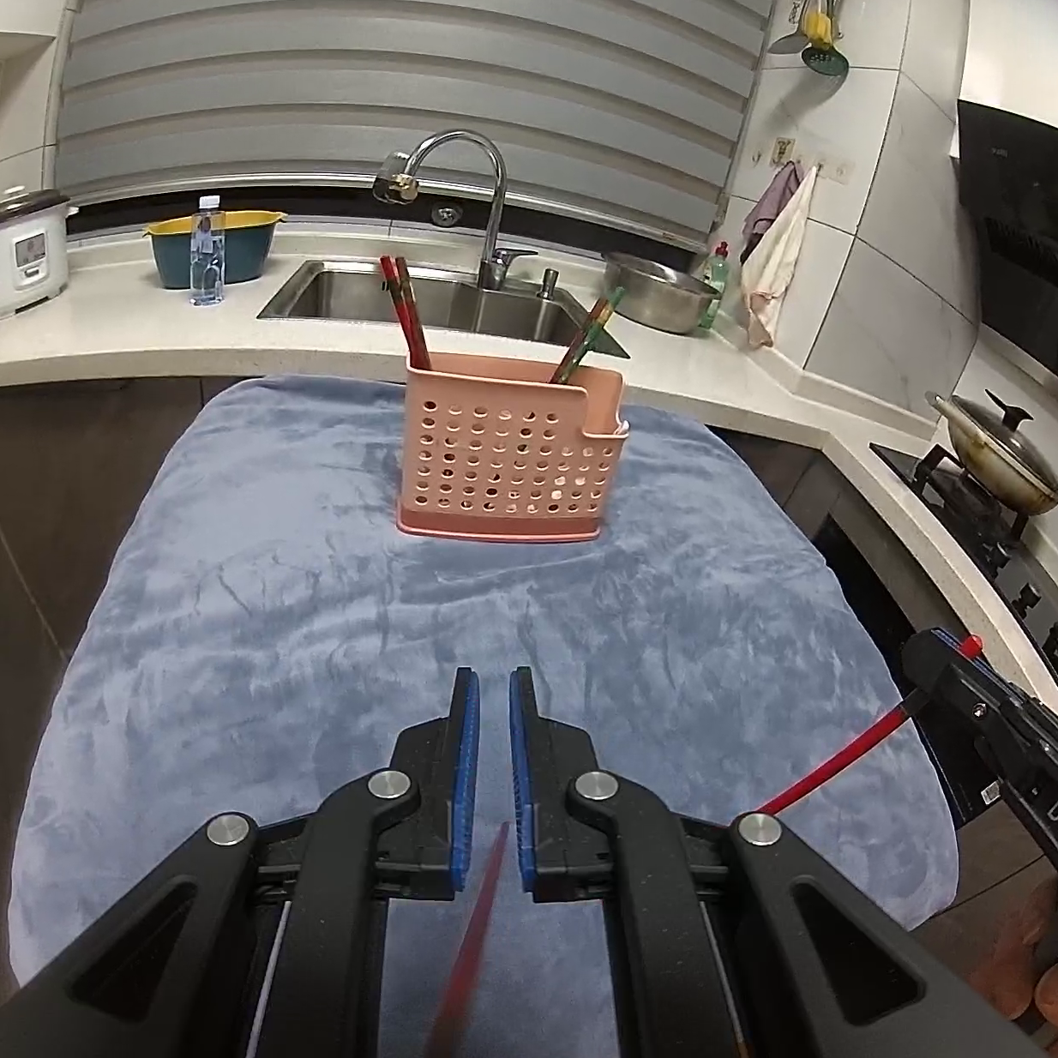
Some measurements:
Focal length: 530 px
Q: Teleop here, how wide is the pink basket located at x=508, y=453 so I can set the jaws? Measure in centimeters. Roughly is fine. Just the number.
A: 18
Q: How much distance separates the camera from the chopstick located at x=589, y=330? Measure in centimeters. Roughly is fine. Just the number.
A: 41
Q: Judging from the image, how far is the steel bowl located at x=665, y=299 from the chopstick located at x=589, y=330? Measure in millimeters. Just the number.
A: 659
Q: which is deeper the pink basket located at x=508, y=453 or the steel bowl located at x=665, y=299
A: steel bowl
